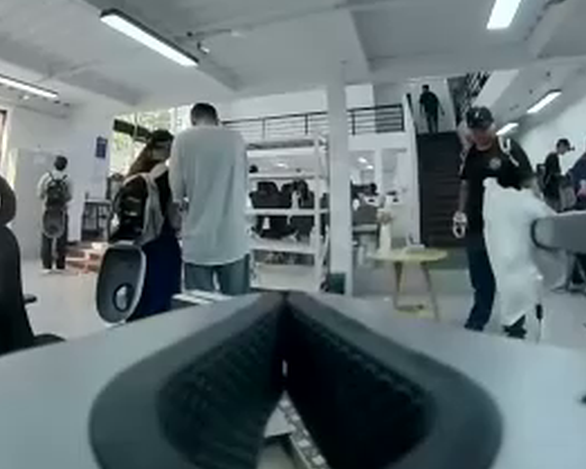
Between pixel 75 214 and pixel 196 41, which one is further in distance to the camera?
pixel 75 214

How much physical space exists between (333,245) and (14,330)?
3.549 m

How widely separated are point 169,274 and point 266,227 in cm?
257.2

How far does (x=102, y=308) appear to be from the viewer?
6.191 feet

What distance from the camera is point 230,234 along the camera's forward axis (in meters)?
1.943

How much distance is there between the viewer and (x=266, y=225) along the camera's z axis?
455.1cm

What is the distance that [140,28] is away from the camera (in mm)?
2210

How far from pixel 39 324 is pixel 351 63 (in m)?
4.366

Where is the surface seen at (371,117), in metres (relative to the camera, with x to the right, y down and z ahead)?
(1.173, -1.663, 4.671)

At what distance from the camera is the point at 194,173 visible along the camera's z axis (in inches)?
72.33

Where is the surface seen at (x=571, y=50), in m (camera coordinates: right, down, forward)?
(3.577, -2.030, 3.127)

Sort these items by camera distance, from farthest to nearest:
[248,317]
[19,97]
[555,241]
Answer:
[19,97] → [555,241] → [248,317]

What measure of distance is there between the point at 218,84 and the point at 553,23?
4017 mm

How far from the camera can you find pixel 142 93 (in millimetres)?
4432

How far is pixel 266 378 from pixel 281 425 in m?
0.602

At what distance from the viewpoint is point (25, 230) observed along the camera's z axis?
14.684 ft

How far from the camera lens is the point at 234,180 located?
192.2 cm

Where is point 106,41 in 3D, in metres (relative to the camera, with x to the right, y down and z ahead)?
(-2.074, -1.994, 2.961)

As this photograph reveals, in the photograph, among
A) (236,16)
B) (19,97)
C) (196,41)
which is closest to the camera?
(236,16)

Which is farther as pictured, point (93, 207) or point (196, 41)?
point (93, 207)

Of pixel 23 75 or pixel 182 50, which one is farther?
pixel 23 75

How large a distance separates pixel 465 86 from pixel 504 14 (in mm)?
2940

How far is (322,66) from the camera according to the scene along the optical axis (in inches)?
151.86
